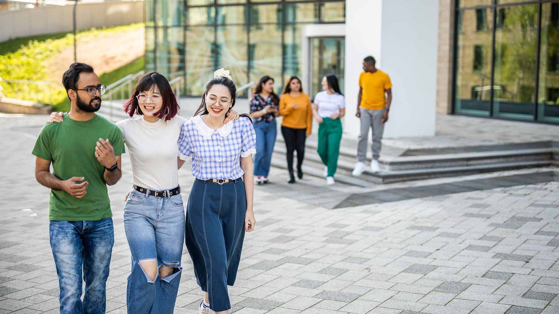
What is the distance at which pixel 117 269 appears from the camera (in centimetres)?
580

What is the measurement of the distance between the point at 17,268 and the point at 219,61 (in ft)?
66.1

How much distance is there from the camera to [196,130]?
405cm

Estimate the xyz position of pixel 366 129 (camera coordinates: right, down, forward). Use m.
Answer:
(1.42, -0.45, 10.15)

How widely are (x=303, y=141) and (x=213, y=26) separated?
16136 mm

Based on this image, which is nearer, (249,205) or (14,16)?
(249,205)

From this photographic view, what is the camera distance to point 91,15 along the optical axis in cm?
4466

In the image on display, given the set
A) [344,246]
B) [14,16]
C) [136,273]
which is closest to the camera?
[136,273]

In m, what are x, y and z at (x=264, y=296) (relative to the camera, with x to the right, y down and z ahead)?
(-0.12, 1.13, 5.05)

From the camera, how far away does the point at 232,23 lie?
2502 centimetres

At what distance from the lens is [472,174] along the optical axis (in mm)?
10734

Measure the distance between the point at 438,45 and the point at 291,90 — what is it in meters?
11.9

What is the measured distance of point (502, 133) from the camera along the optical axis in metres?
14.5

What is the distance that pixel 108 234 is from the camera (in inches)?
148

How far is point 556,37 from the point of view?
16516 millimetres

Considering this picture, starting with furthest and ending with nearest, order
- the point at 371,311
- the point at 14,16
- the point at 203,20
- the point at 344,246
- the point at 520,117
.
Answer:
the point at 14,16 → the point at 203,20 → the point at 520,117 → the point at 344,246 → the point at 371,311

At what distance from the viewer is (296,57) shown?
77.8 ft

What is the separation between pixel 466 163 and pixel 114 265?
7093mm

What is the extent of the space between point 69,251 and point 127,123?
0.85m

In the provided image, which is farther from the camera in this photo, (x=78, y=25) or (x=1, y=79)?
(x=78, y=25)

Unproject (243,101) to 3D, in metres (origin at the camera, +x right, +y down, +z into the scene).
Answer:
(-1.39, -2.18, 24.28)

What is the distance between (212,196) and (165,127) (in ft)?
1.73

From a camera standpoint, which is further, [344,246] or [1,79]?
[1,79]
